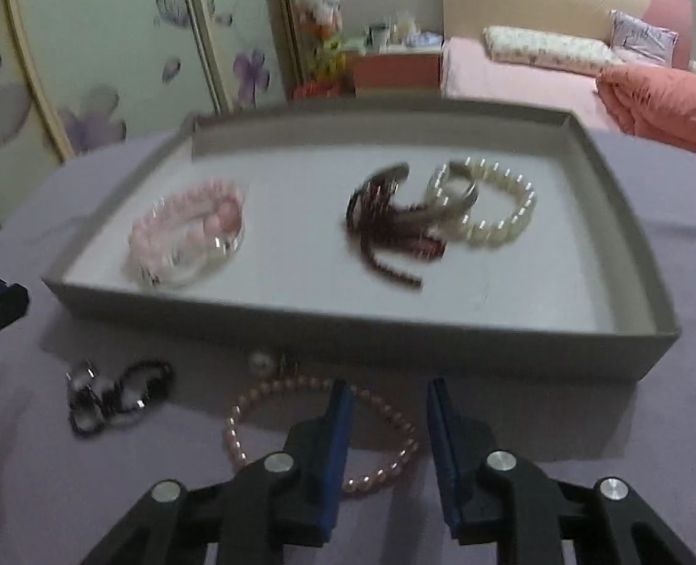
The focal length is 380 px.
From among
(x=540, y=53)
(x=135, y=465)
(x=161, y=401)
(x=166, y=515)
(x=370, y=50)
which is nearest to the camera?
(x=166, y=515)

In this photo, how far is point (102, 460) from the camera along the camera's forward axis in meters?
0.132

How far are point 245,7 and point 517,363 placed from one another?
1.921 m

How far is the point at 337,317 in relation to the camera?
12.3cm

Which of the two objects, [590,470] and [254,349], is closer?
[590,470]

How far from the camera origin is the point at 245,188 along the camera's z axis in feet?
0.848

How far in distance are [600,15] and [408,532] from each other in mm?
2266

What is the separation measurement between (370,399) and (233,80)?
169.8 cm

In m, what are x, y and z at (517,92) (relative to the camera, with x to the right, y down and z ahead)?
(0.563, -0.669, 1.081)

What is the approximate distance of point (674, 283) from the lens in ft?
0.480

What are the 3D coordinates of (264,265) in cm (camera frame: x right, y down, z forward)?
(-4.5, -0.9, 19.7)

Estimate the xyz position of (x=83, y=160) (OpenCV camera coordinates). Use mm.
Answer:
(-402, -186, 438)

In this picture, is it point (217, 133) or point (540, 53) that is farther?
point (540, 53)

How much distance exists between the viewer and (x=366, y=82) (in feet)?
5.627

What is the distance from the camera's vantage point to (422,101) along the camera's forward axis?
256 millimetres

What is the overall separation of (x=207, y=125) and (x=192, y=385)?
25.1 cm

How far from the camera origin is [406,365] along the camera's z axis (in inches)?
5.52

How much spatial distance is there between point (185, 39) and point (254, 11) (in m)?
0.565

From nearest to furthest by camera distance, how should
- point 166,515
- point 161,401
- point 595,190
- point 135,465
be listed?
1. point 166,515
2. point 135,465
3. point 161,401
4. point 595,190

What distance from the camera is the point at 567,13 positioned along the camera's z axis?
1317 millimetres

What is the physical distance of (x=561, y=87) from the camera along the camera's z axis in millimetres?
1110

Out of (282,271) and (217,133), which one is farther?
(217,133)

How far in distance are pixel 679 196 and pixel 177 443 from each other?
0.352m
